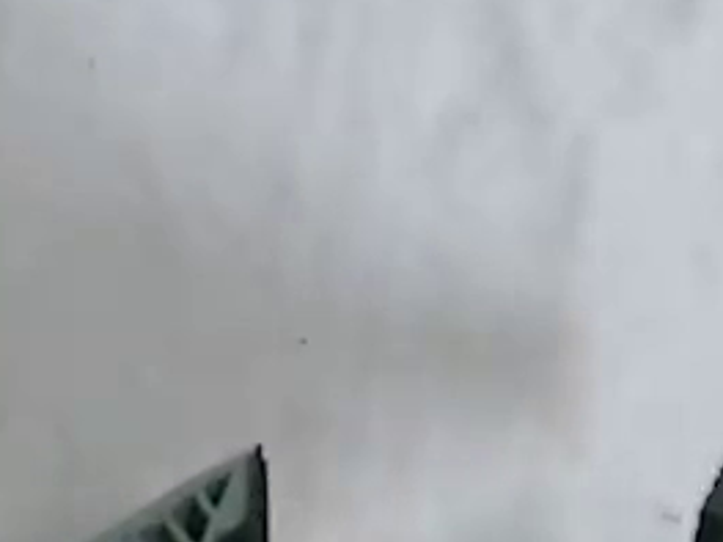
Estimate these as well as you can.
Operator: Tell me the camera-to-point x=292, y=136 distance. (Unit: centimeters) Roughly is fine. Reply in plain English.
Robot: That's 14 cm.
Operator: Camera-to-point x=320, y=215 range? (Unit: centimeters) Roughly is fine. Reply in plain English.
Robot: The camera is 14 cm from point x=320, y=215.
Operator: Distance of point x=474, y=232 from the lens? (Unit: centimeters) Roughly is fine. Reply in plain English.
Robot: Somewhere near 14 cm.
